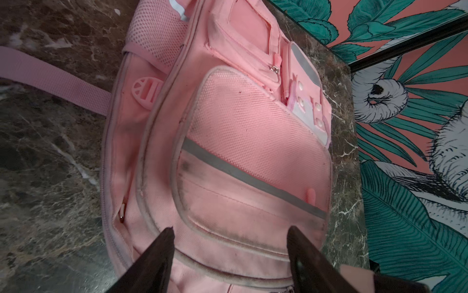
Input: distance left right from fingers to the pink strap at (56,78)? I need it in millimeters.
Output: Left by 167 mm.
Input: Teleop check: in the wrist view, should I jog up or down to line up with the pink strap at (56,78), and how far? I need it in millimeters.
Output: Up by 68 mm.
